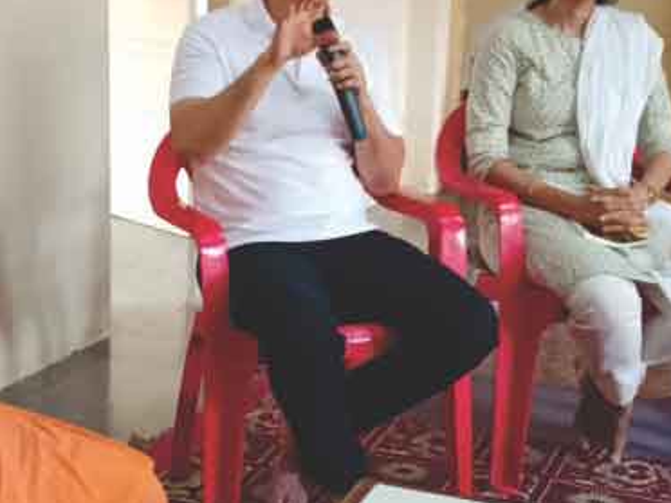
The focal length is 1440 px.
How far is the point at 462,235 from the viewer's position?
2.92 metres

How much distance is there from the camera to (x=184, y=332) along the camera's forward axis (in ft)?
13.3

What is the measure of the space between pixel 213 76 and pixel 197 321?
48 centimetres

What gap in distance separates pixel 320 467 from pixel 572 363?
4.75 feet

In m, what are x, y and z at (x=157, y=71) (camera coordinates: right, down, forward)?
(-0.67, -0.68, 5.40)

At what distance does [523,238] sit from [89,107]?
123 centimetres

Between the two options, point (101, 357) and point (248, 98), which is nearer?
point (248, 98)

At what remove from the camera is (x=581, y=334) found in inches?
120

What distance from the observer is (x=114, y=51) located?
5.51 m

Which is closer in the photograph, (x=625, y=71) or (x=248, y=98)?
(x=248, y=98)

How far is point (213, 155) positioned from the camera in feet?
9.19

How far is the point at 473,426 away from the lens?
11.0 feet

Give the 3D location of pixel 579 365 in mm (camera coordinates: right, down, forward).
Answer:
(569, 268, 3477)

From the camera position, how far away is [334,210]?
291 centimetres

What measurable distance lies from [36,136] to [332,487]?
131 cm

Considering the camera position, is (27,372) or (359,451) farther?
(27,372)

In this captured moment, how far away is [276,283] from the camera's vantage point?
266cm

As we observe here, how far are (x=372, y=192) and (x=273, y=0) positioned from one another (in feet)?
1.43

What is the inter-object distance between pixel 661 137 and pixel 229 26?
1097mm

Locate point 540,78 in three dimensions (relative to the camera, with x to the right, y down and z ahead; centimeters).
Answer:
(44, -38, 321)

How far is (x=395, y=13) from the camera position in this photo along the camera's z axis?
6302mm
